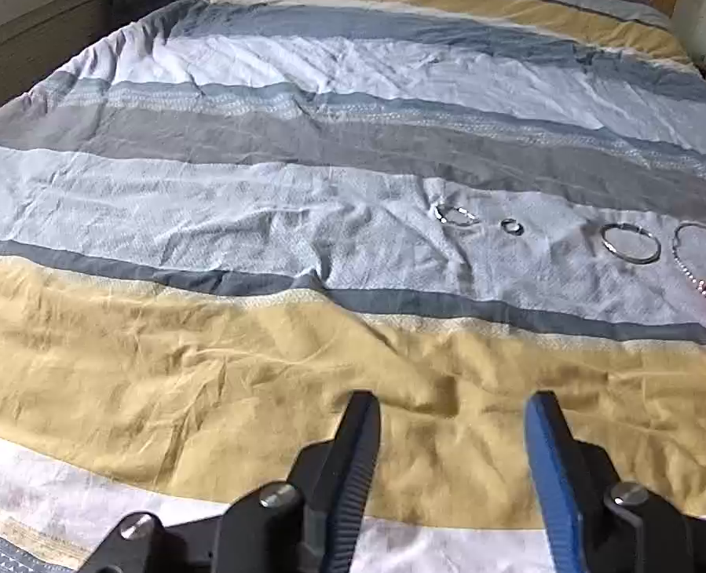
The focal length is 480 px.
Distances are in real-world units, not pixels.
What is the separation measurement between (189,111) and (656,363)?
26.33 inches

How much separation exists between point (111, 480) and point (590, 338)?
0.371 m

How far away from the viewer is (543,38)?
1.095 meters

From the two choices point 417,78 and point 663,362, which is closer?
point 663,362

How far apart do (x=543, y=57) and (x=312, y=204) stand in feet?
2.643

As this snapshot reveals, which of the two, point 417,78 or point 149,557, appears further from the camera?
point 417,78

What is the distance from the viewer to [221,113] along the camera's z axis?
64.5cm

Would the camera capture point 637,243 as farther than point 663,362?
Yes

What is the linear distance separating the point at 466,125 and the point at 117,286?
49.6 centimetres

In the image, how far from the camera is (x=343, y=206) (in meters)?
0.472

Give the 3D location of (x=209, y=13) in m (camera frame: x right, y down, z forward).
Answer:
(-0.442, -0.749, 1.166)

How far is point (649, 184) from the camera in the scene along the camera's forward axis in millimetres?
535

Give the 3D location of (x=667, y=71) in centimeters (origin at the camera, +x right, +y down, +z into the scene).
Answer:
(85.9, -62.3, 105.2)

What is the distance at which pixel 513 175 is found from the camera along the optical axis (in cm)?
52.9

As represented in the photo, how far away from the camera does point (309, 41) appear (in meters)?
0.933

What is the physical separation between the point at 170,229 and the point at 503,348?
1.060 ft

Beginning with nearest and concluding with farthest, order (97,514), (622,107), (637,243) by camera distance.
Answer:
(97,514) < (637,243) < (622,107)

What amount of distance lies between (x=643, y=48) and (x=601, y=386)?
4.500ft

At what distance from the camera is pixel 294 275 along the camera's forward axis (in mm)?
401

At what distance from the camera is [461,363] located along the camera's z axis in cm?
33.6

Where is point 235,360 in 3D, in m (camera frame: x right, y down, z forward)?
(-0.085, 0.052, 0.334)

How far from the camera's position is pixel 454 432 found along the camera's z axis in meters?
0.290

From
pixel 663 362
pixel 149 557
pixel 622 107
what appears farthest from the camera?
pixel 622 107
